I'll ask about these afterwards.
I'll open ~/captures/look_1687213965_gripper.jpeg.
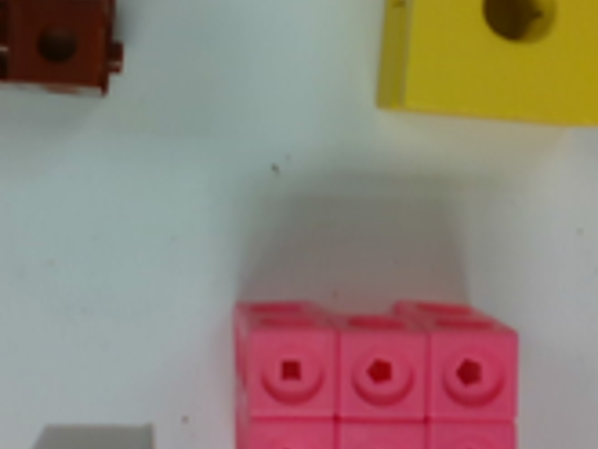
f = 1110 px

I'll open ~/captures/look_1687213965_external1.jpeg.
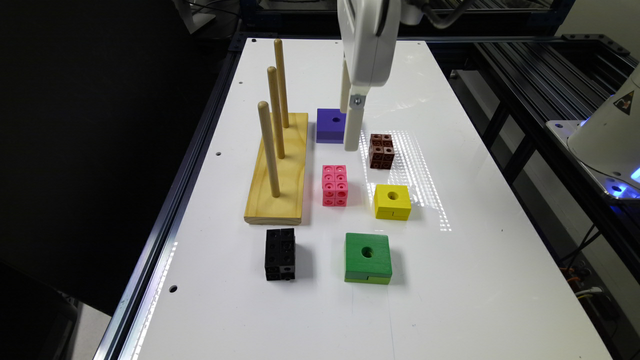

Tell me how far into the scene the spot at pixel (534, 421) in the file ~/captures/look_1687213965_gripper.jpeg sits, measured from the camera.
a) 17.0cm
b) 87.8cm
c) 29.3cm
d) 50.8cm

c)

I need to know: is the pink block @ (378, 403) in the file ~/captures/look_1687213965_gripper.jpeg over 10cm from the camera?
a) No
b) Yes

b)

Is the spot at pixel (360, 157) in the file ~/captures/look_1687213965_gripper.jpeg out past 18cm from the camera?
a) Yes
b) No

a)

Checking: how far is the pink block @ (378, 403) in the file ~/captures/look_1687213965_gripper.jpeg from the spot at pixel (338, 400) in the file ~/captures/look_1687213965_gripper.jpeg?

0.9cm

